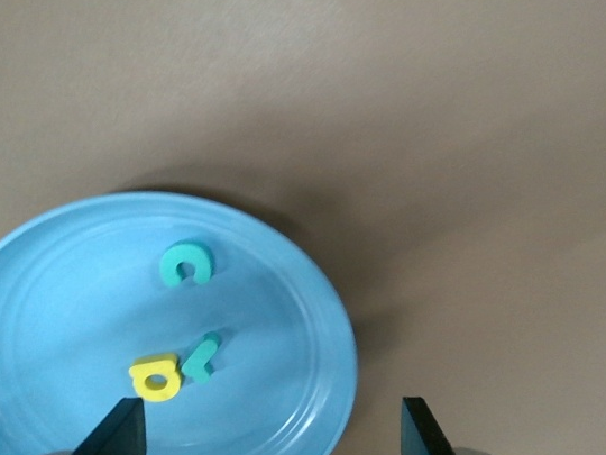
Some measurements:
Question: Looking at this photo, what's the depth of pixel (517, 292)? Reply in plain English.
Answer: Close to 24.7 centimeters.

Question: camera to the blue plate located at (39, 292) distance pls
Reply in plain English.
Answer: Around 20.8 centimeters.

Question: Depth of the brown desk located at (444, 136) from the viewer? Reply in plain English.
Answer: 21.8 centimeters from the camera.

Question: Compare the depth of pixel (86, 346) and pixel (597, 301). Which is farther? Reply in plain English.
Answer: The more distant is pixel (597, 301).

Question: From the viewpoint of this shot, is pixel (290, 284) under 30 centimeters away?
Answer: Yes.

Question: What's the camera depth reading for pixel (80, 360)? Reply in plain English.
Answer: Around 22.3 centimeters.

